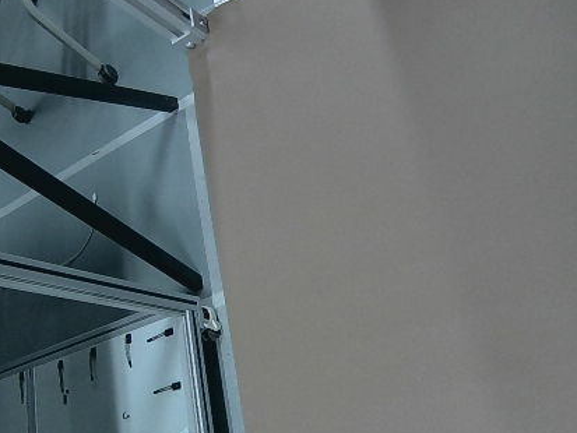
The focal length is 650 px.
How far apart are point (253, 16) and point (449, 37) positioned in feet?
0.686

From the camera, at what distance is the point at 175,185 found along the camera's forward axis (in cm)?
178.1

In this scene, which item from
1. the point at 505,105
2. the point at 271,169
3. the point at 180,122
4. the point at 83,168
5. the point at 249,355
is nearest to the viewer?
the point at 505,105

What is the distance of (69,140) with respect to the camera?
208.9 centimetres

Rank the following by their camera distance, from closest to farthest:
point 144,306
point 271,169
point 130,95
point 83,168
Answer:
point 271,169, point 144,306, point 130,95, point 83,168

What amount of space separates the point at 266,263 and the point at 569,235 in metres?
0.253

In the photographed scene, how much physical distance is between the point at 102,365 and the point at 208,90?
1.175 metres

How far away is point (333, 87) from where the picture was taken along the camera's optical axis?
2.016 ft

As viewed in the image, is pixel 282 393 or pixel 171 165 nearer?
pixel 282 393

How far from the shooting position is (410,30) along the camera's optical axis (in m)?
0.591

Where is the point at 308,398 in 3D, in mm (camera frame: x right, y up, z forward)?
(16, -152, 540)

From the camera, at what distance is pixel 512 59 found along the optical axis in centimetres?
53.7

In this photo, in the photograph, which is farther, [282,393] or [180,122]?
[180,122]

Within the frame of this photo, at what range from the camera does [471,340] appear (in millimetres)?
488

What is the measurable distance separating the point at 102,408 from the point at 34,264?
620 millimetres

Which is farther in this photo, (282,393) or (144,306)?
(144,306)

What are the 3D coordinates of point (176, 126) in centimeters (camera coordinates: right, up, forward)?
(-31.8, 25.6, 184.2)

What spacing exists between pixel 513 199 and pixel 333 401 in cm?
21.2

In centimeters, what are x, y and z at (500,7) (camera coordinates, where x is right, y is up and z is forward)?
(17.4, 17.1, 55.4)

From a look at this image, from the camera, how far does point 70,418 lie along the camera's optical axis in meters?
1.665

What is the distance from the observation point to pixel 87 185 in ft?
6.500

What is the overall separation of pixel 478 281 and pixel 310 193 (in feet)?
0.563

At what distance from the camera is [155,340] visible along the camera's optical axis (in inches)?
62.33
